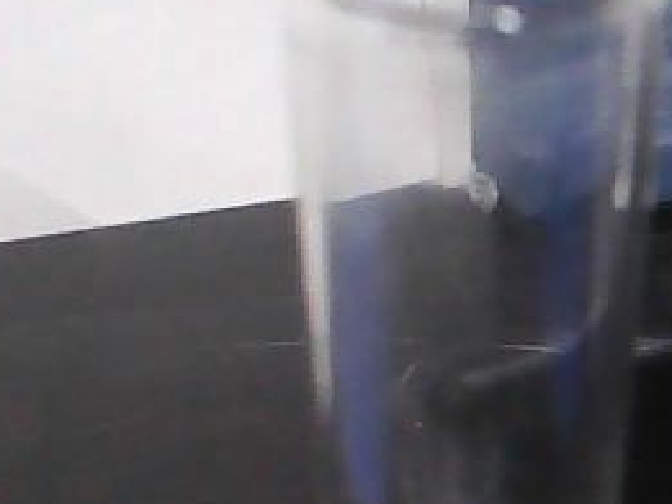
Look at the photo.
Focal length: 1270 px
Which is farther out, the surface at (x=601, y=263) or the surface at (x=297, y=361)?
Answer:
surface at (x=297, y=361)
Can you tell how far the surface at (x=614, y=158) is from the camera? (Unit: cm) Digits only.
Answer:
7.8
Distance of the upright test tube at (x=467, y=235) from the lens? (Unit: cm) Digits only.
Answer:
8.1
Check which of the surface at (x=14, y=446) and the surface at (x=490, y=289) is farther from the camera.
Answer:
surface at (x=14, y=446)
